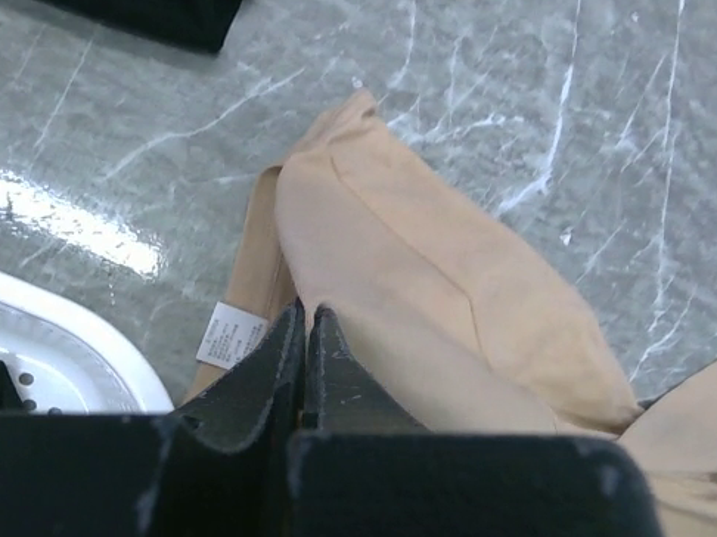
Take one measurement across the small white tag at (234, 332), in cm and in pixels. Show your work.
Real size: about 3.1 cm
Edges: (221, 366), (243, 312)
Apparent size = sqrt((243 - 221)^2 + (366 - 312)^2) = 58 px
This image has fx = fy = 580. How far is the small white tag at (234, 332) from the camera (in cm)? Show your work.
Depth = focal length * real size / apparent size = 580 * 3.1 / 58 = 31.0 cm
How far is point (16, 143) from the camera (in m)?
0.28
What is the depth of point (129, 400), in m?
0.22
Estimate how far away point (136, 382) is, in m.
0.20
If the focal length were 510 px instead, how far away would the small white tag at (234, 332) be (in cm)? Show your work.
Depth = focal length * real size / apparent size = 510 * 3.1 / 58 = 27.3 cm
